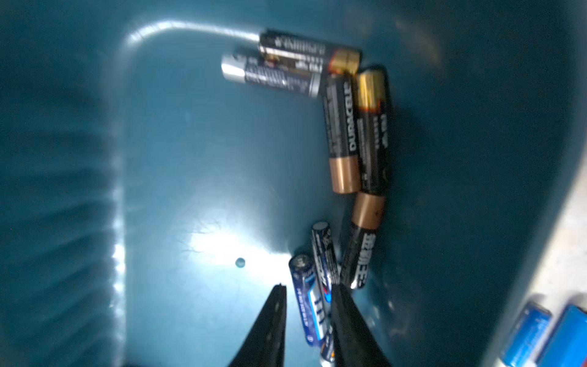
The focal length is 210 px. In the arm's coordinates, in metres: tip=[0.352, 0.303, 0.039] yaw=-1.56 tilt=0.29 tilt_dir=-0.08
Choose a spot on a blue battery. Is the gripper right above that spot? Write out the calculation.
Blue battery: pixel (305, 298)
Going straight down, the gripper lands at: (299, 283)
Gap right in the image ~ 0.003 m
Gap up in the image ~ -0.008 m
Image right, in the arm's axes = (cos(yaw), sin(yaw)) = (cos(-1.56), sin(-1.56)) = (0.011, -1.000)
Image up, in the arm's axes = (-sin(yaw), cos(yaw)) = (1.000, 0.011)
Move = gap right * image right + gap up * image up = 0.003 * (0.011, -1.000) + (-0.008) * (1.000, 0.011) = (-0.008, -0.003) m
New position = tip + move = (0.352, 0.303) + (-0.008, -0.003) = (0.344, 0.300) m
Length of the move = sqrt((-0.008)**2 + (-0.003)**2) = 0.009 m
Lined up (within 0.02 m)? 0.009 < 0.02, so yes
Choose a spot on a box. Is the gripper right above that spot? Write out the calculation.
Box: pixel (190, 158)
Going straight down, the gripper lands at: (299, 283)
Gap right in the image ~ -0.054 m
Gap up in the image ~ 0.058 m
Image right, in the arm's axes = (cos(yaw), sin(yaw)) = (cos(-1.56), sin(-1.56)) = (0.011, -1.000)
Image up, in the arm's axes = (-sin(yaw), cos(yaw)) = (1.000, 0.011)
Move = gap right * image right + gap up * image up = -0.054 * (0.011, -1.000) + 0.058 * (1.000, 0.011) = (0.057, 0.055) m
New position = tip + move = (0.352, 0.303) + (0.057, 0.055) = (0.409, 0.358) m
Length of the move = sqrt(0.057**2 + 0.055**2) = 0.079 m
Lined up (within 0.02 m)? 0.079 >= 0.02, so no
